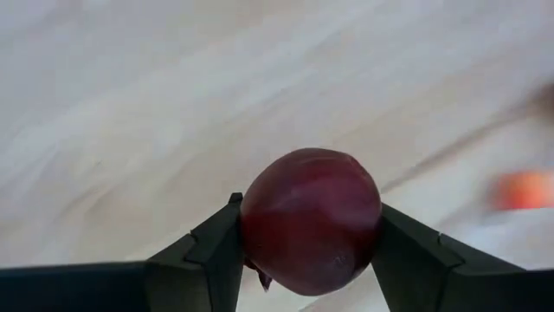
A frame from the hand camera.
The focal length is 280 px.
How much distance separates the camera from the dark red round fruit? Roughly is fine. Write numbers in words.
Three inches.
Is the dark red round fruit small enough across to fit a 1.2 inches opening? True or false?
False.
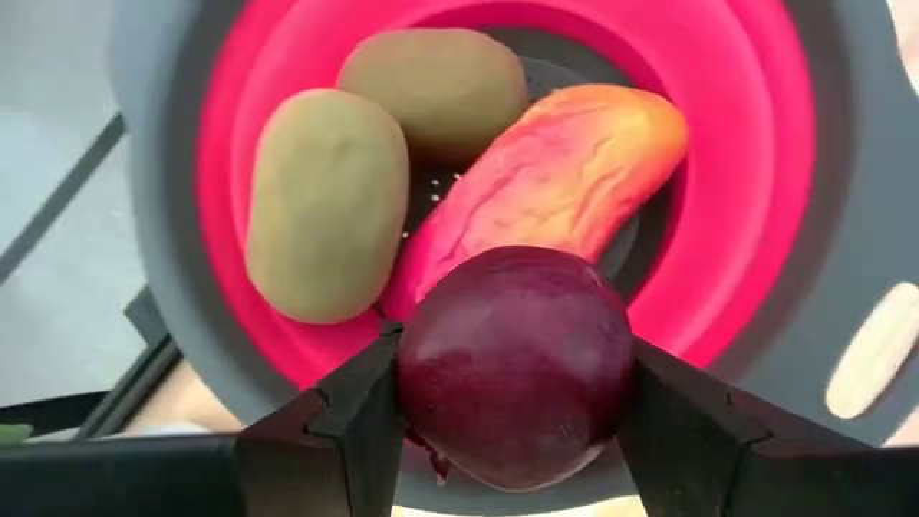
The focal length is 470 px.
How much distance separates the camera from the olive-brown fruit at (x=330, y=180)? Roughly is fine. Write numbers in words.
Five inches.
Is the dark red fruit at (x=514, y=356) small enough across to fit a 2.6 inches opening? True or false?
True.
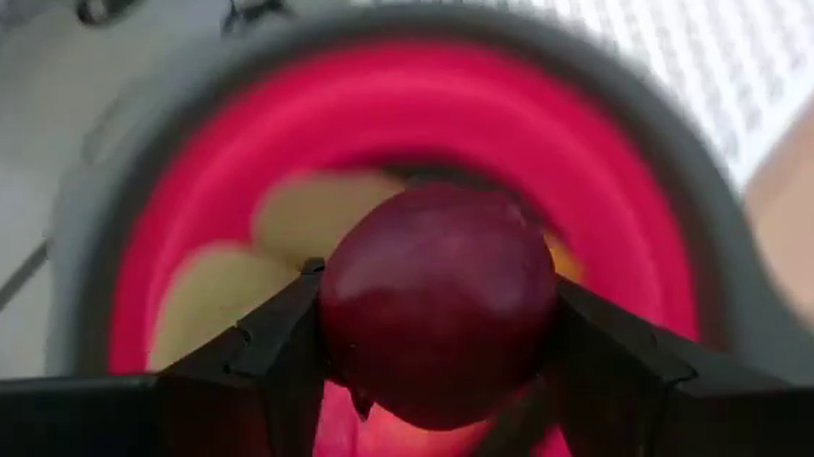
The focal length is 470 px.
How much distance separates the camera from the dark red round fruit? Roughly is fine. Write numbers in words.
Three inches.
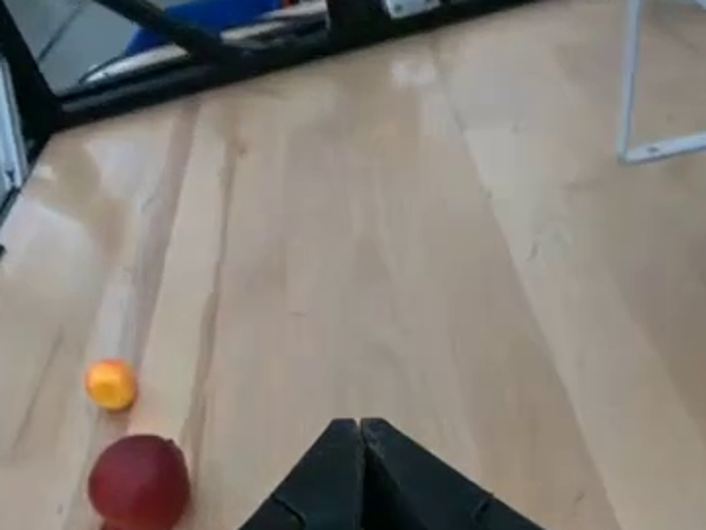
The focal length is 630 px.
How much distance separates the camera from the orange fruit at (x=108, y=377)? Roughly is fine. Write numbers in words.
Fourteen inches.
